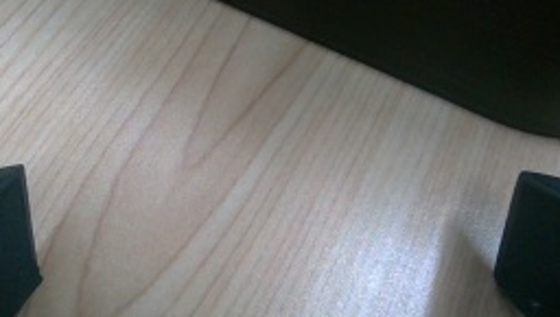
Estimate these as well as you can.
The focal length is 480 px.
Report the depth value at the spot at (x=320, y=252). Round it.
10 centimetres

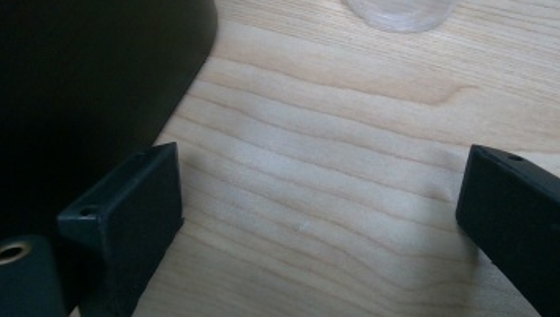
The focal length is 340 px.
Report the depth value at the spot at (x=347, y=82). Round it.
12 centimetres

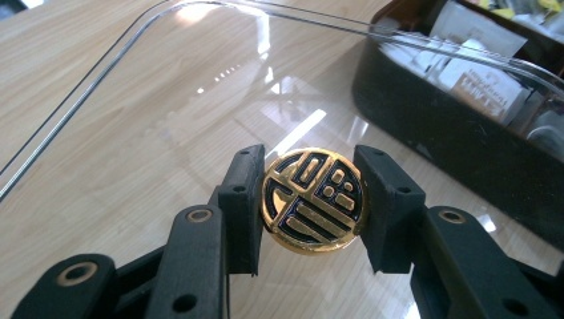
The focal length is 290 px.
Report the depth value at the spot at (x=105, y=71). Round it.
27 centimetres

